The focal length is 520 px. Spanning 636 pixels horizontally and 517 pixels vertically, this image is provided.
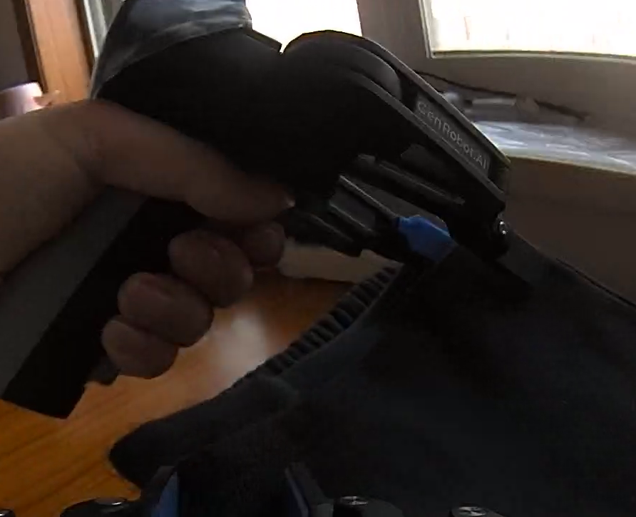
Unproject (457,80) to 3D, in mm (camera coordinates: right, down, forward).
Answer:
(156, -198, 562)

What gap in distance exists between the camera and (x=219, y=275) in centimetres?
15.6

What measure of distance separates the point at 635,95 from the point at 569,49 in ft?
0.29

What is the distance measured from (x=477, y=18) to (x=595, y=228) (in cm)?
27.3

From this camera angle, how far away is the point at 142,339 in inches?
5.89

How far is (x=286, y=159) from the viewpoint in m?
0.14

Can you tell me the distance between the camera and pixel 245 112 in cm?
13.6

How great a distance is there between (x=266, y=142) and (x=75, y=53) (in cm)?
103.3

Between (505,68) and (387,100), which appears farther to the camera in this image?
(505,68)

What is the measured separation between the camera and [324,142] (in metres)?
0.14

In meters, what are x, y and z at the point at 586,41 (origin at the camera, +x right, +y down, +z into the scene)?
(0.272, -0.225, 0.464)

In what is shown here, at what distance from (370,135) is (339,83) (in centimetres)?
1.8

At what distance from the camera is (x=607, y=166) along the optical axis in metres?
0.36

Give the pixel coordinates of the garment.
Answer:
(540, 410)

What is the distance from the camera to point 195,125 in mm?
140

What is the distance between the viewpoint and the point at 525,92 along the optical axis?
509mm
